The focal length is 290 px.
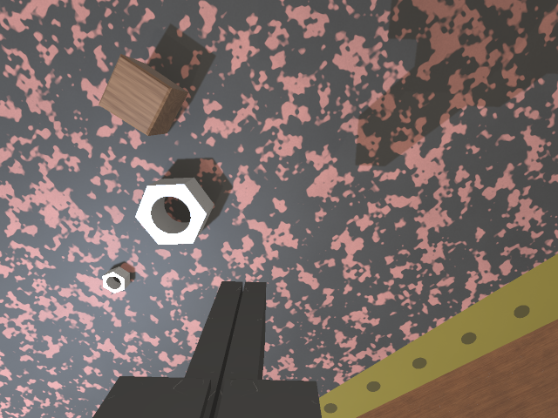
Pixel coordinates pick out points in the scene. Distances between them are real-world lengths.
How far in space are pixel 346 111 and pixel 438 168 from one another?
0.194 feet

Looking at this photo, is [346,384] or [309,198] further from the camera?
[346,384]

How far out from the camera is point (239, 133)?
15.0 cm

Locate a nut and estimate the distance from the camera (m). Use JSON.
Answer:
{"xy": [162, 221], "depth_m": 0.155}

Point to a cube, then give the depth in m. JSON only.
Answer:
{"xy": [142, 97], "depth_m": 0.122}

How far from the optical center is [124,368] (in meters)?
0.199

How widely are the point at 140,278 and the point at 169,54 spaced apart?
128 millimetres

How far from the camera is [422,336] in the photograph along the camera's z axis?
0.187 meters

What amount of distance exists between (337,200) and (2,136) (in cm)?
18.4

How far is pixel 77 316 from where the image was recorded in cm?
18.6

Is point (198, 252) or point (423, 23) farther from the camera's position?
point (198, 252)

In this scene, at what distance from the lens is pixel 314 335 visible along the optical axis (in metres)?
0.188

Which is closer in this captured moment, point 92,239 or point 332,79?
point 332,79

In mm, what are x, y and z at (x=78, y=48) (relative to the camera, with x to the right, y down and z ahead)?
(-97, -78, 138)

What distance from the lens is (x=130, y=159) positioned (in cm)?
15.5

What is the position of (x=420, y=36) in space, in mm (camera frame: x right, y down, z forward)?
(67, -82, 135)

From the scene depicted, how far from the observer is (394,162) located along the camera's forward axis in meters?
0.153

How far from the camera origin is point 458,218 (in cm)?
16.2

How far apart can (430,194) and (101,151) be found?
0.593 ft
